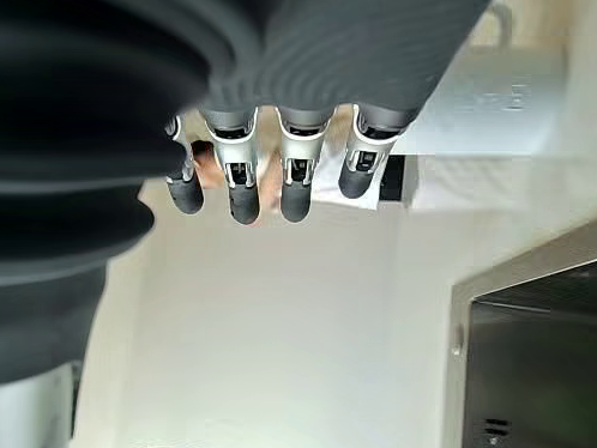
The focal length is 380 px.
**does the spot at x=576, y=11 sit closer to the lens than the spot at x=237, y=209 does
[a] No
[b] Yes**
[a] No

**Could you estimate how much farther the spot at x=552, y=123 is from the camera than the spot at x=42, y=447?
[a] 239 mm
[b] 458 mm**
[a] 239 mm

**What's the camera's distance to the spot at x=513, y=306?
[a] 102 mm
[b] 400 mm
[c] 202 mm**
[b] 400 mm

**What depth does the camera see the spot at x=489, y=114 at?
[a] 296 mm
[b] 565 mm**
[a] 296 mm

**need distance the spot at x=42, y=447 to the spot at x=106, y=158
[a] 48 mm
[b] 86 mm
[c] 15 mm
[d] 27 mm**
[a] 48 mm

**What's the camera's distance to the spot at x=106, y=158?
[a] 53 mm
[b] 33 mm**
[a] 53 mm

